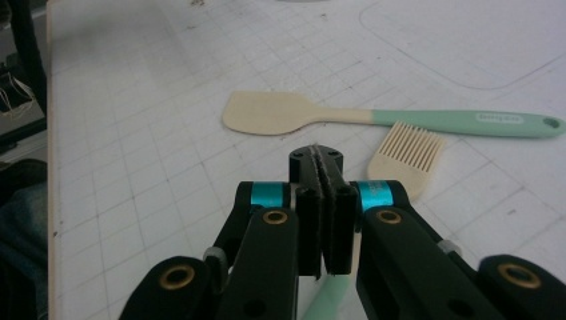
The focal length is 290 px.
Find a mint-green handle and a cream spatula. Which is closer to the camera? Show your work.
Mint-green handle: pixel (457, 122), depth: about 17.0 cm
Cream spatula: pixel (270, 114), depth: about 20.6 cm
Comparison: 17.0 < 20.6
Answer: mint-green handle
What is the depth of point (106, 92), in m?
0.257
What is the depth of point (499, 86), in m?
0.190
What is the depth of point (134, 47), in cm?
29.6
